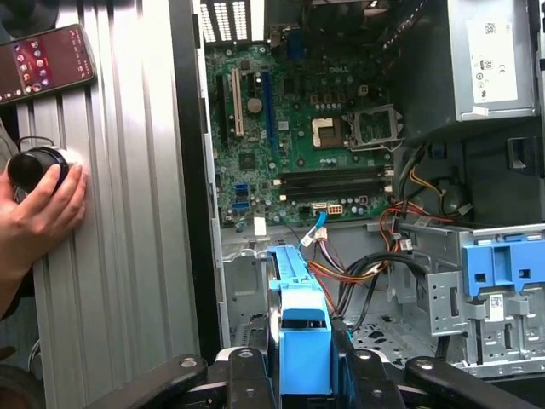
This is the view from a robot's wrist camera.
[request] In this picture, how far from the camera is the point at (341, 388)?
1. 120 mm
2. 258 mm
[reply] 1. 120 mm
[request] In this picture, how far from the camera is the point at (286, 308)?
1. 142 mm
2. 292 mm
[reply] 1. 142 mm
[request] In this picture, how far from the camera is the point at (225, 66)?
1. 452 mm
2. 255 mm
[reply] 1. 452 mm
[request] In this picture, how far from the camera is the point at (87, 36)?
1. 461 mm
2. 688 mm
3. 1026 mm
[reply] 1. 461 mm
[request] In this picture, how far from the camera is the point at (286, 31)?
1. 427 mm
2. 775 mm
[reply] 1. 427 mm
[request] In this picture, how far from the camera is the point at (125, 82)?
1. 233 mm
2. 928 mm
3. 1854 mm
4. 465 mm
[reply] 4. 465 mm
